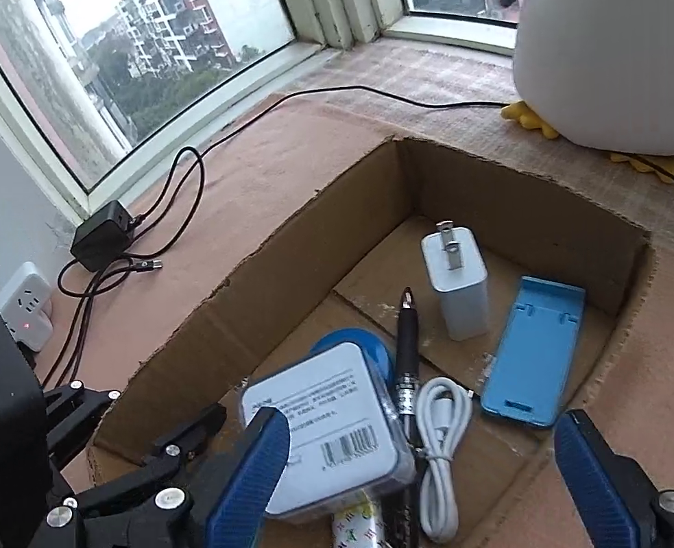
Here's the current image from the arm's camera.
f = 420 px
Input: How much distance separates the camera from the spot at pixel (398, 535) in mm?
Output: About 157 mm.
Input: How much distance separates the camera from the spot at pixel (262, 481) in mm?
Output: About 89 mm.
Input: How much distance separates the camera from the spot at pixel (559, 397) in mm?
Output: About 170 mm.
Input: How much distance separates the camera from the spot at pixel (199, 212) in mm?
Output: About 393 mm.
